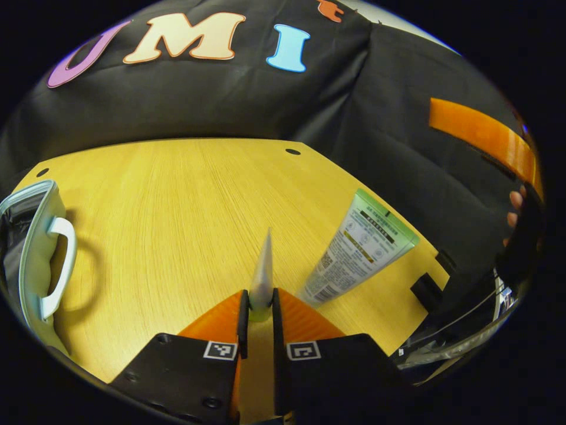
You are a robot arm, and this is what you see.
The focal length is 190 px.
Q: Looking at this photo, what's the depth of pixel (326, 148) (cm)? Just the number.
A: 89
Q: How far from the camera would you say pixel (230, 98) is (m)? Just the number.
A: 0.49
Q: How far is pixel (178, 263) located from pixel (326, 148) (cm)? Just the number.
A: 89
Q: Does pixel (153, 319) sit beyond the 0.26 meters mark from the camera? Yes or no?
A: No.
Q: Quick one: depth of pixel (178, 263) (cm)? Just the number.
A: 20
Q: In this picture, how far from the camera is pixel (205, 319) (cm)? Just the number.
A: 9
